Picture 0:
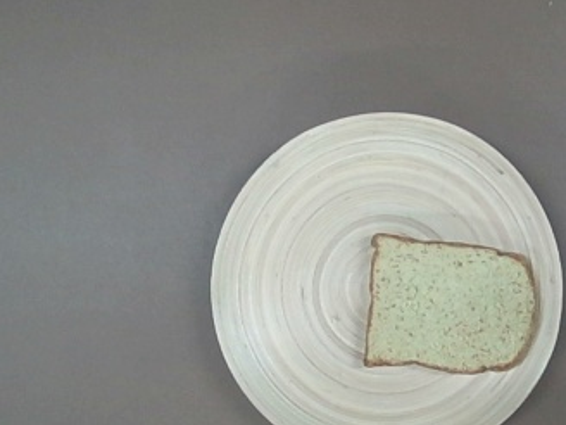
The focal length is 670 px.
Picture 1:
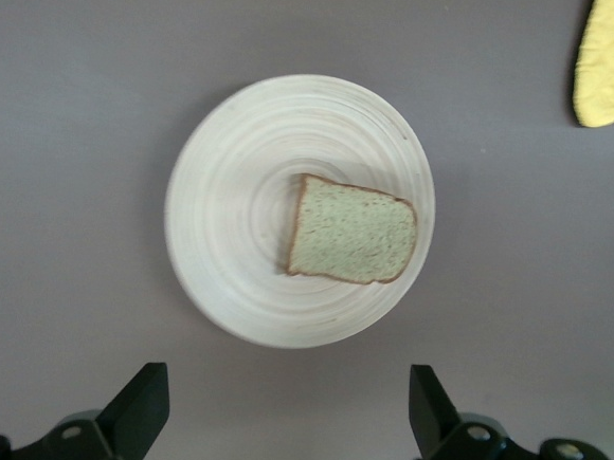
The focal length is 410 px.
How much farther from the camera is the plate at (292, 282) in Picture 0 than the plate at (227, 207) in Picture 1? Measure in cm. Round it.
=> 16 cm
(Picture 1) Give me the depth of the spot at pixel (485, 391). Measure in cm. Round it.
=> 62 cm
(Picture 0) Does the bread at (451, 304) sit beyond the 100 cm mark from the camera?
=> nope
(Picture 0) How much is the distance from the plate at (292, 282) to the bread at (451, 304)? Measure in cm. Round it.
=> 14 cm
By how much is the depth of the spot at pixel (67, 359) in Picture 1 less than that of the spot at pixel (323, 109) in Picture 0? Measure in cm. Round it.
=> 18 cm
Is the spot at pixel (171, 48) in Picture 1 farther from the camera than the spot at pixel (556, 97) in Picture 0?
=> nope
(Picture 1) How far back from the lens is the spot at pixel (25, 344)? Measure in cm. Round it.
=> 44 cm
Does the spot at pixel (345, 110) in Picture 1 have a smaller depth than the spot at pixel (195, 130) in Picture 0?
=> yep
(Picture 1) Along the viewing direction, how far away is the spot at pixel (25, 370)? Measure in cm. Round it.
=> 44 cm
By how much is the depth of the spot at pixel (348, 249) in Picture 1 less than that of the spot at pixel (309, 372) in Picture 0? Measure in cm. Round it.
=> 12 cm
